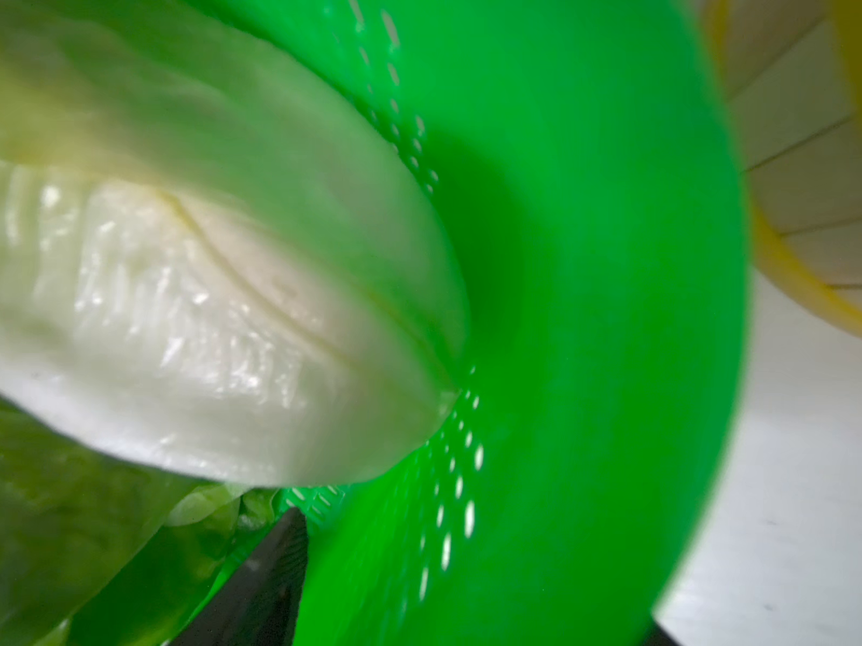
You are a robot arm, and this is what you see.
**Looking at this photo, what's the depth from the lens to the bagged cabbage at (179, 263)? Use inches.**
about 2.5 inches

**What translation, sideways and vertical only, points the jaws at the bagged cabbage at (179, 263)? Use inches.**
1.7 inches to the left, then 2.7 inches up

